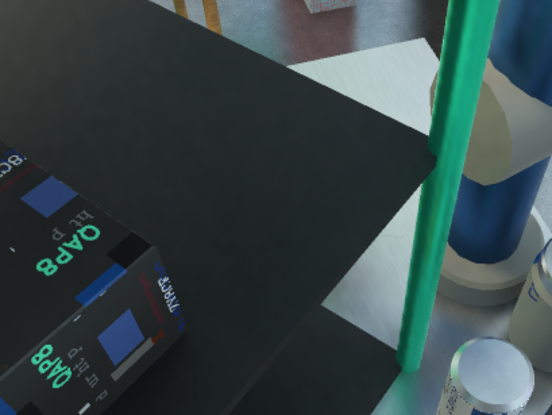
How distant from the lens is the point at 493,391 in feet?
1.261

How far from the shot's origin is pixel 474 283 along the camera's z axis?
0.551 m

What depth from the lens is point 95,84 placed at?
1.305 feet

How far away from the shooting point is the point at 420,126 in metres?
0.724

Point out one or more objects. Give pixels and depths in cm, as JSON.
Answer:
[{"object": "can", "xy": [479, 404], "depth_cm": 38.2}]

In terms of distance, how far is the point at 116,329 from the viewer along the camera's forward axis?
0.820ft
